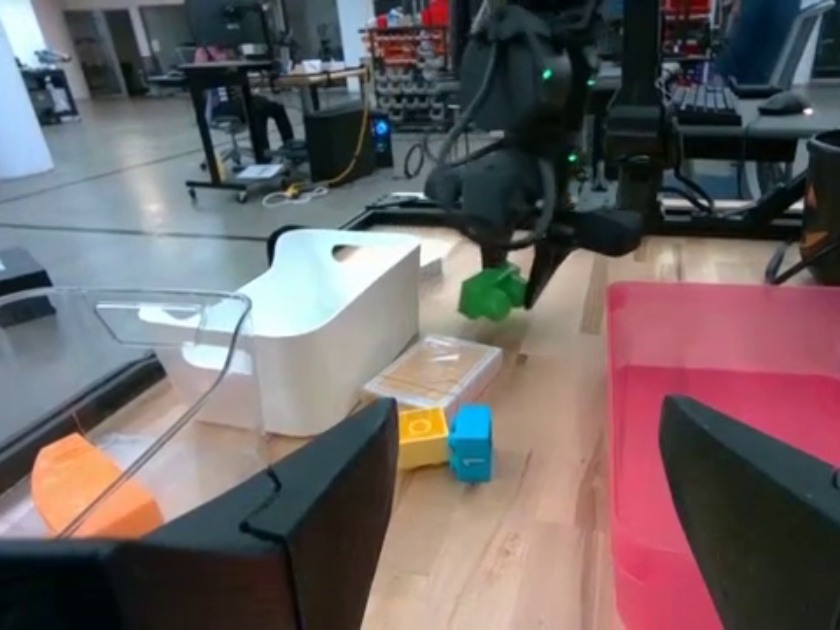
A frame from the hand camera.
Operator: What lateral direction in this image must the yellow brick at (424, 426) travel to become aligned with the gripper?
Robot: right
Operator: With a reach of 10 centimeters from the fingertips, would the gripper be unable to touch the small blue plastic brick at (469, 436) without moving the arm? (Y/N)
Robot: Y
